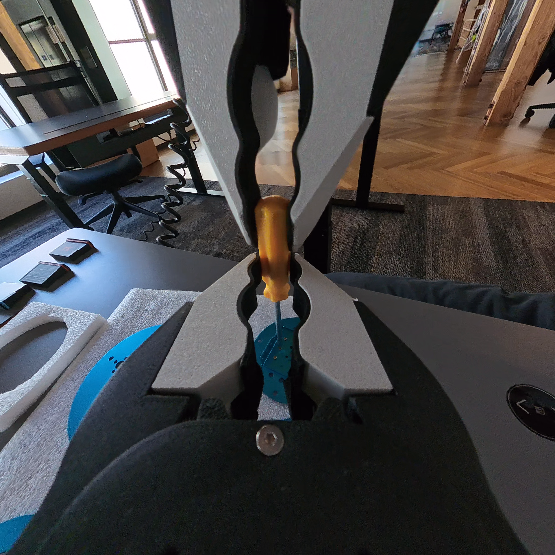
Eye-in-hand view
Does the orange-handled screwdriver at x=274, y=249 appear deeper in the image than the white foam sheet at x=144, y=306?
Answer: no
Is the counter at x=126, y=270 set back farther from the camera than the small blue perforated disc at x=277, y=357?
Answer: yes
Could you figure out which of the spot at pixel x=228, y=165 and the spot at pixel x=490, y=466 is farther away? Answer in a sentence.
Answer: I think the spot at pixel x=490, y=466.
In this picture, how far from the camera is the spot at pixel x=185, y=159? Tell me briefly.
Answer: 173.1 centimeters from the camera.
